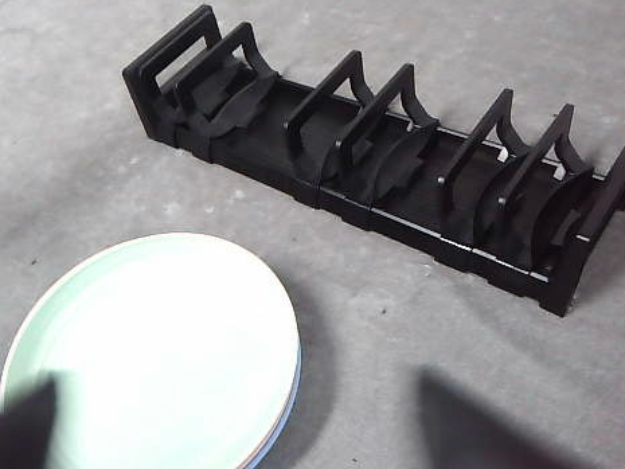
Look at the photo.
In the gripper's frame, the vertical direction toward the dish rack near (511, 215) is down.
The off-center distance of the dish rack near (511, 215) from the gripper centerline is 17.7 centimeters to the right.
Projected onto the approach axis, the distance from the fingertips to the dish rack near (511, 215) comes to 26.7 centimeters.
